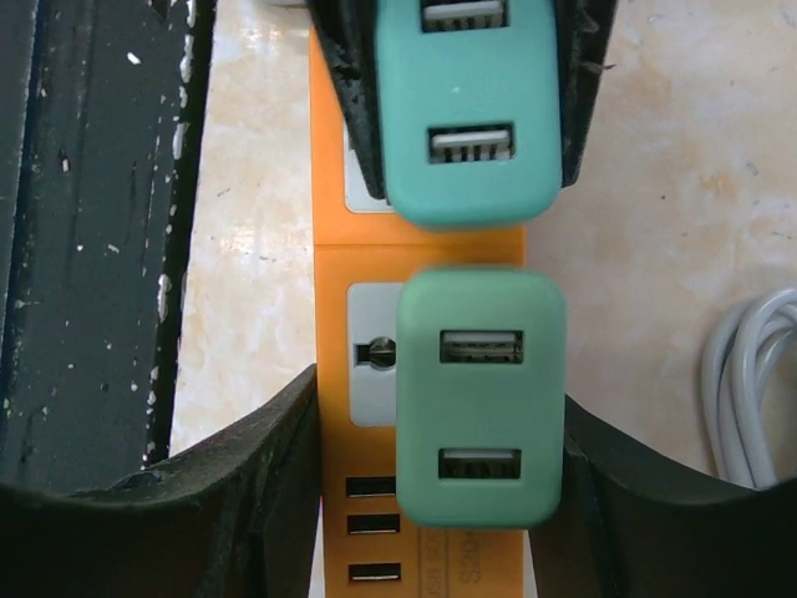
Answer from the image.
How far am I from the orange power strip @ (x=456, y=563), measured at the fingertips in inches? Return JSON.
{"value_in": 2}
How far am I from the teal USB plug @ (x=467, y=52), measured at the fingertips in inches? Return JSON.
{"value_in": 4}
